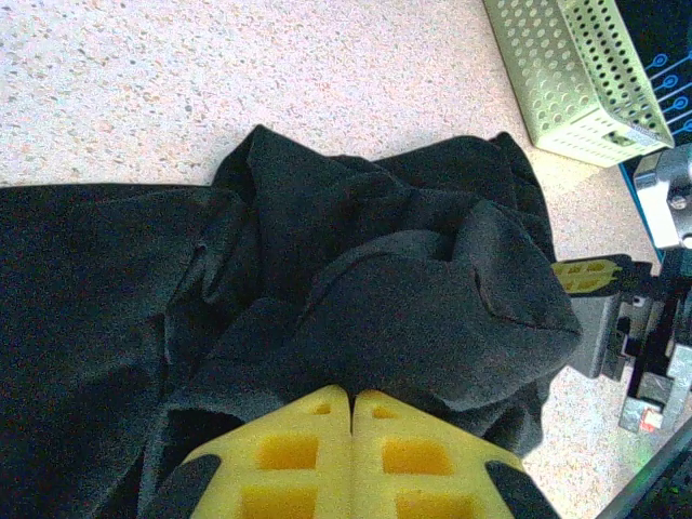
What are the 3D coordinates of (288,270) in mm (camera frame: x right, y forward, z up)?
(-28, 202, -6)

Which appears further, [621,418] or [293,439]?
[621,418]

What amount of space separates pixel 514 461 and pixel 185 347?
0.15 metres

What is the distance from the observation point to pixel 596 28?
0.61 m

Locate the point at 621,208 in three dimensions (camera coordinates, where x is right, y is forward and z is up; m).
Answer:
(0.390, 0.590, 0.072)

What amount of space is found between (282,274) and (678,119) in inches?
27.31

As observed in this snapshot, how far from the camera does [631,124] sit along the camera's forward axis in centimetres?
45.8

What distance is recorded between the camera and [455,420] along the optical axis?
0.346 feet

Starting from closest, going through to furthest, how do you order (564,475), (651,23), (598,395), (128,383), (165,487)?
1. (165,487)
2. (128,383)
3. (564,475)
4. (598,395)
5. (651,23)

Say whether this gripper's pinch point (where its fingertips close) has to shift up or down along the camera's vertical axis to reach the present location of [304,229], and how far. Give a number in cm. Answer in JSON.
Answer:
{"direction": "up", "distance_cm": 4.9}

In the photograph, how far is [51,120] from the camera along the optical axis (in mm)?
211

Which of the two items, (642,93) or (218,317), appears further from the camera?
(642,93)

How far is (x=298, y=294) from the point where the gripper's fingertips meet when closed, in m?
0.11

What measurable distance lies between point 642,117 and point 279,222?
0.59 meters

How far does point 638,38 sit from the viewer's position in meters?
0.64

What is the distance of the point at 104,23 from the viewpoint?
0.24m

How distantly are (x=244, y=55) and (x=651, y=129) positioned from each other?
548 millimetres

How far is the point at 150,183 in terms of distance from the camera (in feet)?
0.75

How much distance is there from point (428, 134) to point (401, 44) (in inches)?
3.93

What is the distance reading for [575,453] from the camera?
35.9cm

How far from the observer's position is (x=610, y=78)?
598 mm

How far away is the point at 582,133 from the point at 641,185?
0.32 m

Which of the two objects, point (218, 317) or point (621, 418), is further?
point (621, 418)

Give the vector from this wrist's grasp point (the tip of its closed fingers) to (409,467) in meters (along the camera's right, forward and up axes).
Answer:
(0.010, -0.021, -0.002)

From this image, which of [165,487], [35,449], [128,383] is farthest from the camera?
[128,383]

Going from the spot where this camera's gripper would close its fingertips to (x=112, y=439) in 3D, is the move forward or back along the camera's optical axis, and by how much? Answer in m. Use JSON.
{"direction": "forward", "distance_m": 0.070}

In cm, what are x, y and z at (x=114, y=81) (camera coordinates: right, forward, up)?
(-13.1, 23.5, 10.0)
